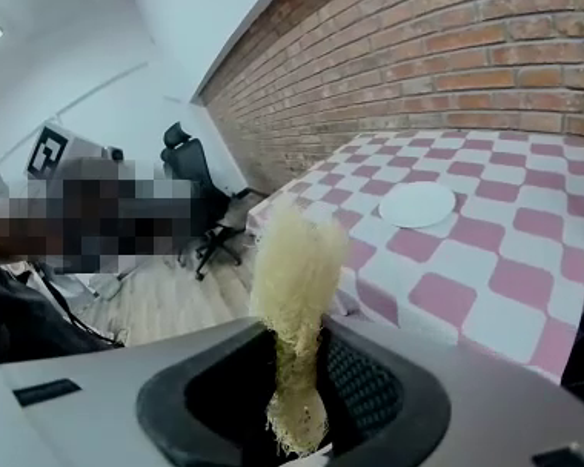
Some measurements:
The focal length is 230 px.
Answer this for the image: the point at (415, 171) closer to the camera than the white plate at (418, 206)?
nope
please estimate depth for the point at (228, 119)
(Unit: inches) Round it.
about 84 in
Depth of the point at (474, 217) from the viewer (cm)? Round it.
about 35 cm
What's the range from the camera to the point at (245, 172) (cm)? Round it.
about 291 cm
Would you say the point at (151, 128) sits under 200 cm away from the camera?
nope
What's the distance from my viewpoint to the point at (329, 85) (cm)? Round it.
about 89 cm
